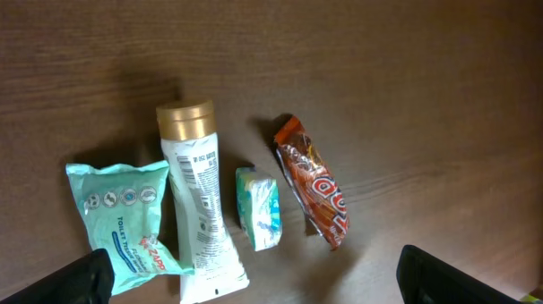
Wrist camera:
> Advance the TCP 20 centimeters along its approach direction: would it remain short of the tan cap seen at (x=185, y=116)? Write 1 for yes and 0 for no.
0
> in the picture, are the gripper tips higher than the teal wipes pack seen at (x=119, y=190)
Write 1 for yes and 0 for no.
0
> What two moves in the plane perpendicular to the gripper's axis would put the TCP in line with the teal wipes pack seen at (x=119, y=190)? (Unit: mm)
left 113 millimeters, down 55 millimeters
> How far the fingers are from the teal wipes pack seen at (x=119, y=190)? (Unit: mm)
roughly 184 millimeters
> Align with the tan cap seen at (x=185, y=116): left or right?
left
